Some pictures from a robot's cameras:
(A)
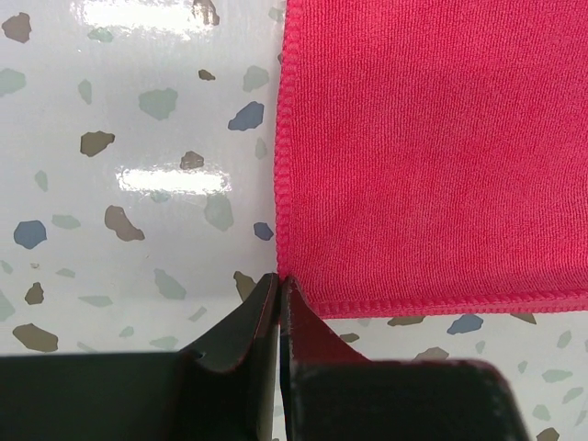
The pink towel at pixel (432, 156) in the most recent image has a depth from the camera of 145 mm.
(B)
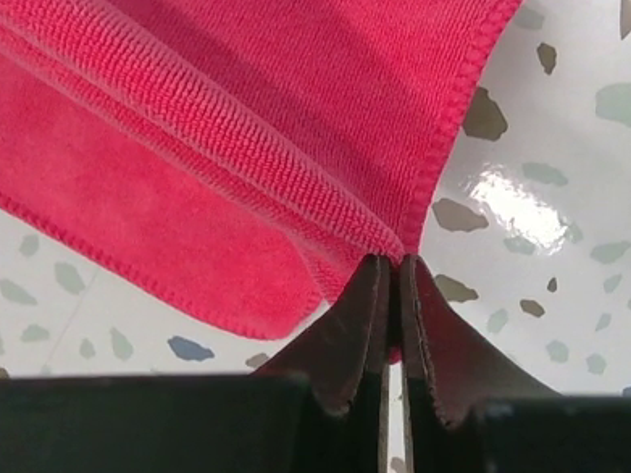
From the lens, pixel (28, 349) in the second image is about 299 mm away.
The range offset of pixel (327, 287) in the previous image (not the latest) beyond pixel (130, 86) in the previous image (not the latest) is 24 mm.
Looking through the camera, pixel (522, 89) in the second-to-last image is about 138 mm away.
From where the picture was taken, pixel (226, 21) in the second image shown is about 179 mm away.
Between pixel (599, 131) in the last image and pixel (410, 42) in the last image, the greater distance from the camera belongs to pixel (599, 131) in the last image.
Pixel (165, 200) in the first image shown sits 153 mm from the camera.
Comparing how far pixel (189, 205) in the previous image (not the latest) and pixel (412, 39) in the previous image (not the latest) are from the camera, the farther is pixel (189, 205) in the previous image (not the latest).
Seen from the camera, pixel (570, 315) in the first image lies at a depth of 187 mm.
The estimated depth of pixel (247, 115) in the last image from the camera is 135 mm.
